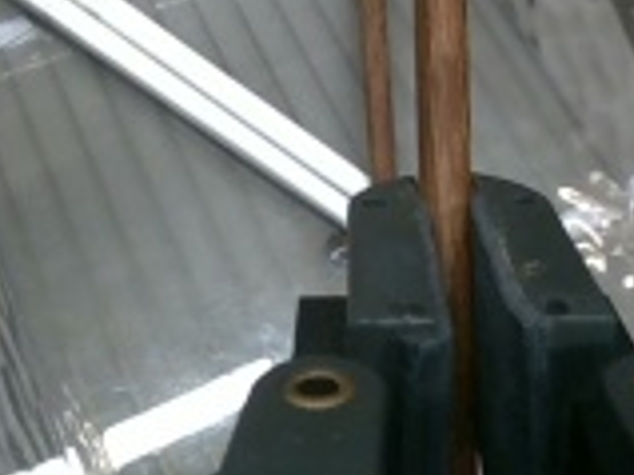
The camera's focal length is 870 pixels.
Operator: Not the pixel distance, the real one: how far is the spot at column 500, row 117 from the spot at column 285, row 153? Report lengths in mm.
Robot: 59
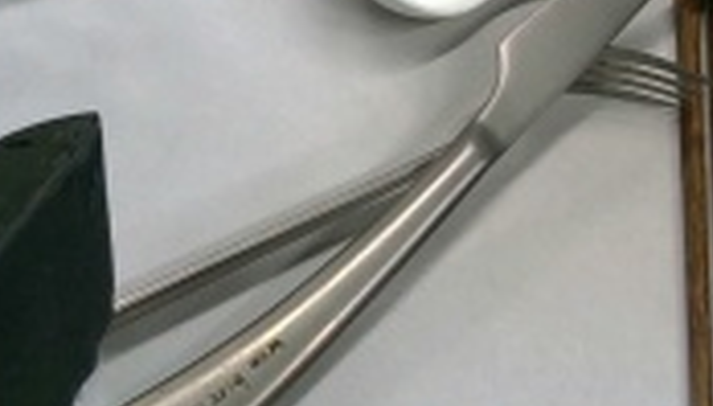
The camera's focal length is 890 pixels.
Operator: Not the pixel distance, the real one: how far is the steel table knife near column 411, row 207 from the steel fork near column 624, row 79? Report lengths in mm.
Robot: 108
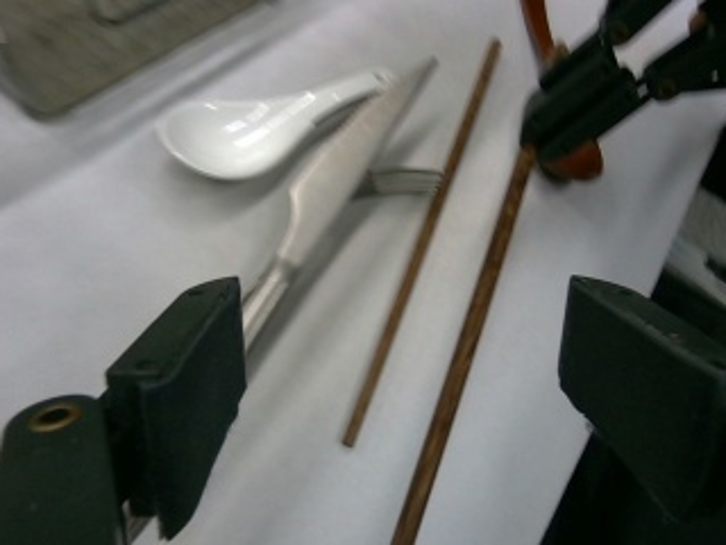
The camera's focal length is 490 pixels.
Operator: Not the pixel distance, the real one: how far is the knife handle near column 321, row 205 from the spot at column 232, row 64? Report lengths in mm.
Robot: 104
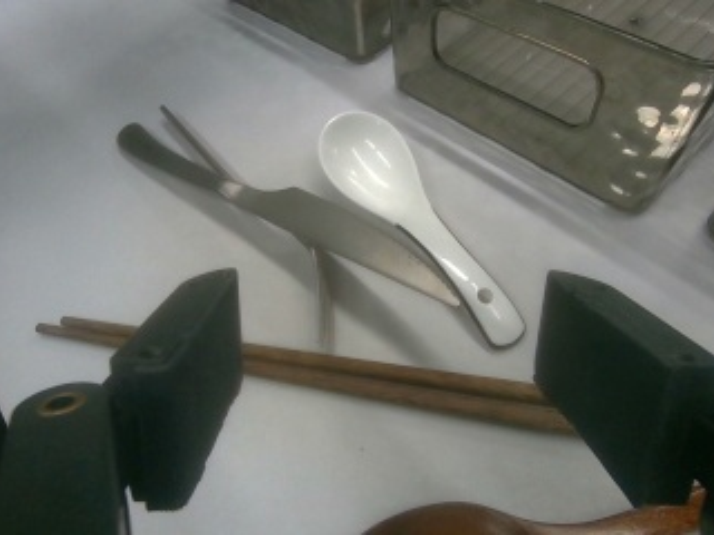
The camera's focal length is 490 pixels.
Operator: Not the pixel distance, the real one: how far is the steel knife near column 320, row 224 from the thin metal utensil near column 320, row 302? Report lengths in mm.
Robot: 34
